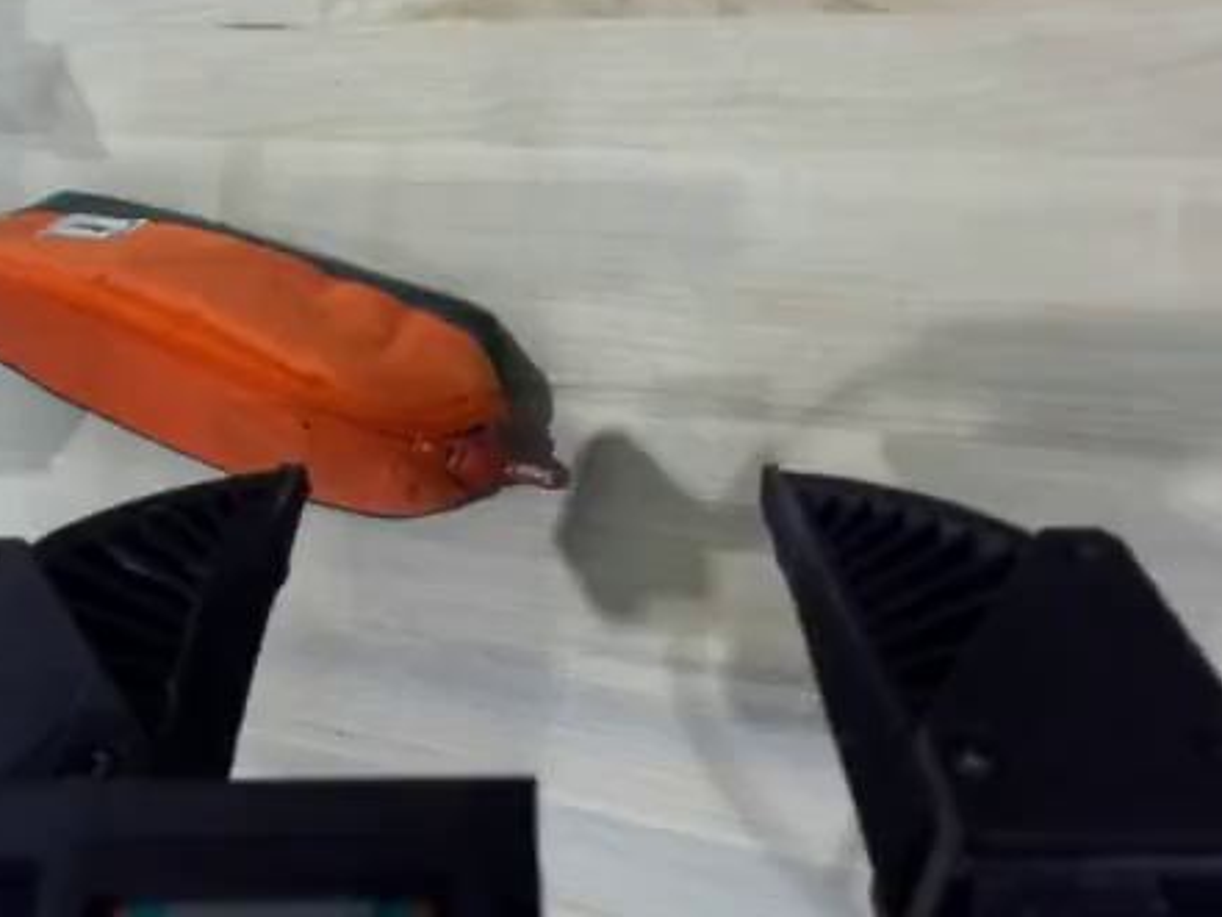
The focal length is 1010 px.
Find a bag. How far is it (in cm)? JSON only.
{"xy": [245, 347], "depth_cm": 30.7}
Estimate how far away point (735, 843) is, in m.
0.348
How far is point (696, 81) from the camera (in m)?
0.352
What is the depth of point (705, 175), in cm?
35.1
